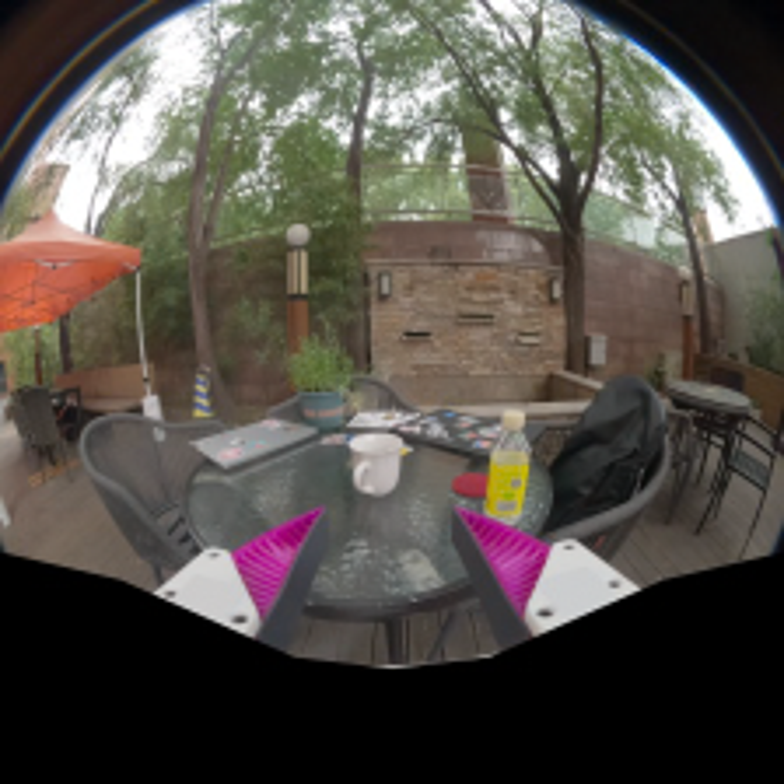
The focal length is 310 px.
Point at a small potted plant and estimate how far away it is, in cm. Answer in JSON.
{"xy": [320, 372], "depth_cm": 88.6}
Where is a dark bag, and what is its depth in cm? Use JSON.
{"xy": [607, 460], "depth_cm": 54.9}
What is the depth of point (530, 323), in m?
3.56
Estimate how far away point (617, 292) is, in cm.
349.1
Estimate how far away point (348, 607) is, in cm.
26.9
